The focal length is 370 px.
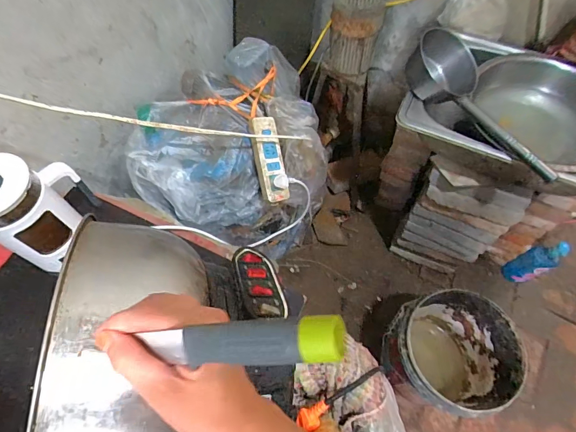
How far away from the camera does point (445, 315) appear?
1128mm

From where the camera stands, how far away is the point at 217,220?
2.628 ft

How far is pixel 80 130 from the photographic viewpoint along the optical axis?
2.613 ft

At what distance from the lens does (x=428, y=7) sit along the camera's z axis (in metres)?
1.21

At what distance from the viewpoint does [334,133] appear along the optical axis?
1.31 metres

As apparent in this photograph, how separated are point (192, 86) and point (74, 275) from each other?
517 mm

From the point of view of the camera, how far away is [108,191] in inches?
36.00

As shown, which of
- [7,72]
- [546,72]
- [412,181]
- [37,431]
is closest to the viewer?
[37,431]

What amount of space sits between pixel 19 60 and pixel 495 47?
1.07 metres

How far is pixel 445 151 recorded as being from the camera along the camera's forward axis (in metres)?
0.96

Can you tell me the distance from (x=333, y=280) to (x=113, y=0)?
104.8cm

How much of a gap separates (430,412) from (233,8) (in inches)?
53.56

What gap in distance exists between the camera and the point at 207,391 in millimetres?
230

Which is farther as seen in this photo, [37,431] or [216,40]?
[216,40]

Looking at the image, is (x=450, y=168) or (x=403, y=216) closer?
(x=450, y=168)

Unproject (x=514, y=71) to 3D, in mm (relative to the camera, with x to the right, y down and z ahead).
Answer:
(554, -354, 897)

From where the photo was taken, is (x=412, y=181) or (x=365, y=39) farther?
(x=412, y=181)

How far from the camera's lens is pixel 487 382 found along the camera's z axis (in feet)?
3.40

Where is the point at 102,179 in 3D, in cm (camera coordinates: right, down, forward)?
(-45.2, -8.9, 89.2)

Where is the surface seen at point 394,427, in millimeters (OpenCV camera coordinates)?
(168, 332, 575)

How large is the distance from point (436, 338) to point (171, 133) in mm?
1090

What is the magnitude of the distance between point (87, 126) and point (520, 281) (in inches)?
55.94

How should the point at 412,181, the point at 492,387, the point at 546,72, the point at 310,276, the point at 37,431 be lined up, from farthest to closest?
the point at 310,276 → the point at 412,181 → the point at 492,387 → the point at 546,72 → the point at 37,431
